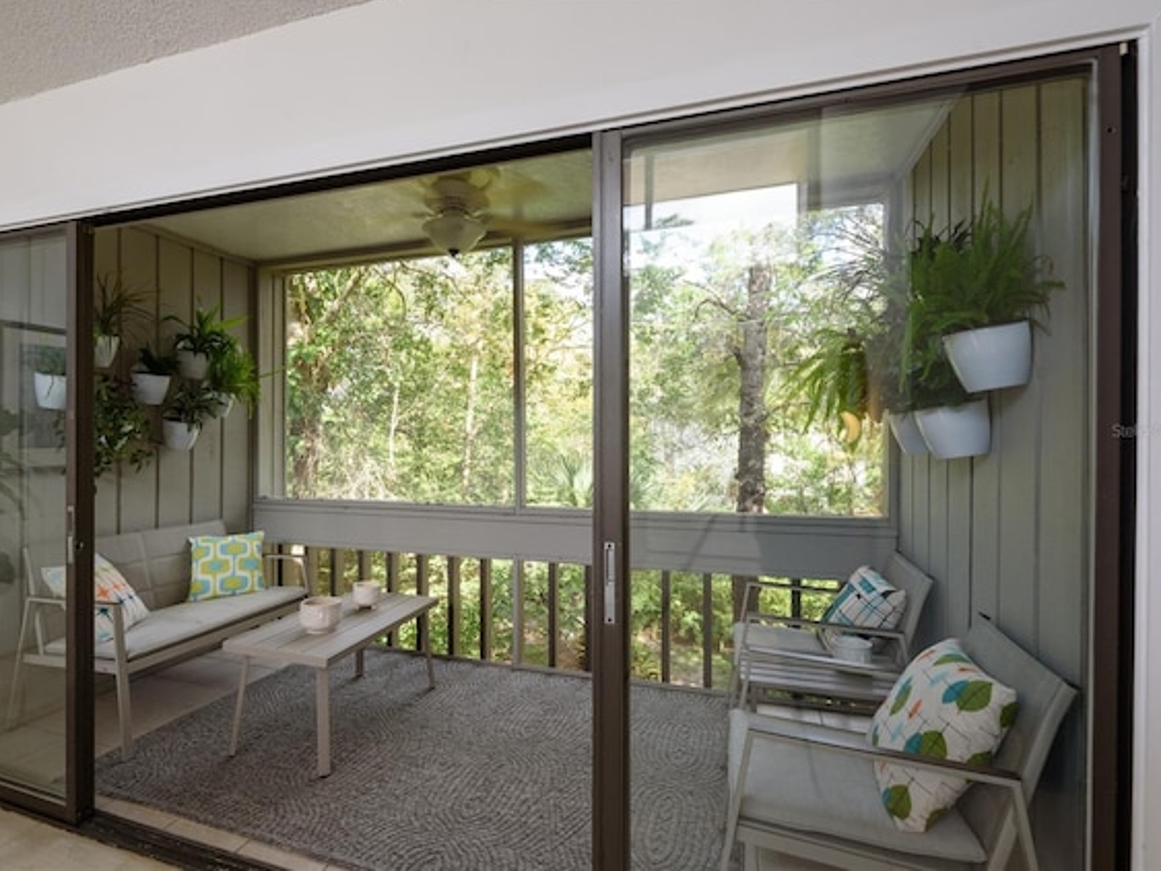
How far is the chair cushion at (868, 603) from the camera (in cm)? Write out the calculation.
Edge pixels: (884, 577), (832, 652)
Actual span ≈ 20.3 cm
Span in the image = √((884 − 832)² + (652 − 577)²) = 91 px
Focal length ≈ 620 px
Distance = focal length × actual span ÷ span in the image = 620 × 20.3 ÷ 91 = 138.3 cm
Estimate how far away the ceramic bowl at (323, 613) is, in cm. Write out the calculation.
Edge pixels: (298, 615), (342, 615)
Actual span ≈ 19.9 cm
Span in the image = 342 − 298 = 44 px
Distance = focal length × actual span ÷ span in the image = 620 × 19.9 ÷ 44 = 280.4 cm
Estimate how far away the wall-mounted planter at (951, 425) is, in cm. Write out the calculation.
Edge pixels: (915, 423), (991, 423)
Actual span ≈ 15.4 cm
Span in the image = 991 − 915 = 76 px
Distance = focal length × actual span ÷ span in the image = 620 × 15.4 ÷ 76 = 125.6 cm
